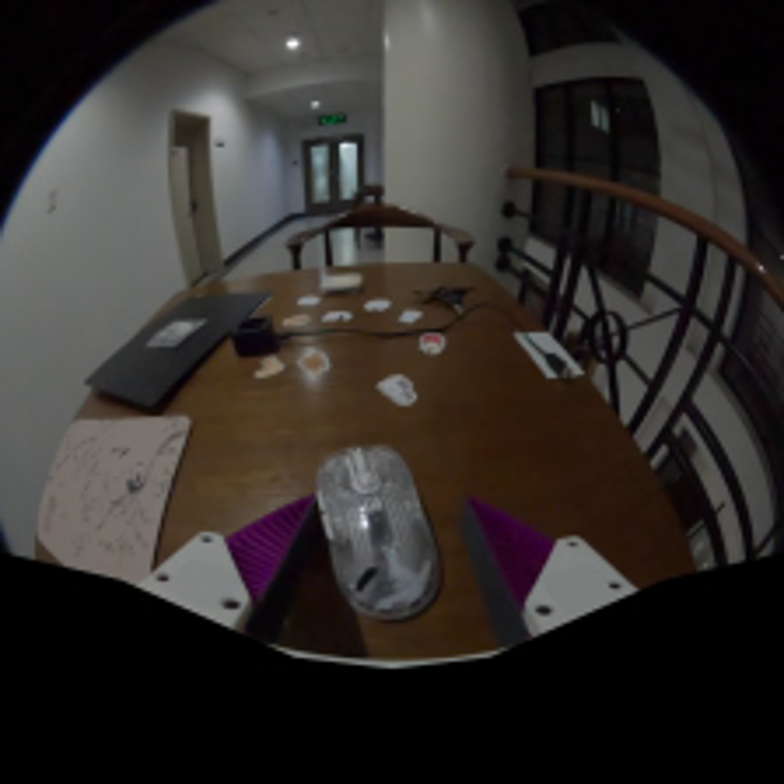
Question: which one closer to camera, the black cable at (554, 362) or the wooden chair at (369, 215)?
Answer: The black cable.

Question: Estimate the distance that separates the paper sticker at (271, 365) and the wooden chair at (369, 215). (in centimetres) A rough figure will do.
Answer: 108 cm.

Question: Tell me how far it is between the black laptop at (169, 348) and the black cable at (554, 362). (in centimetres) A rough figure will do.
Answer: 52 cm.

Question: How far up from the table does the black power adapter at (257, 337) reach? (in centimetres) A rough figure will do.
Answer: 3 cm.

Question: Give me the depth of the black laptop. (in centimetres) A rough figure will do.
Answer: 35 cm.

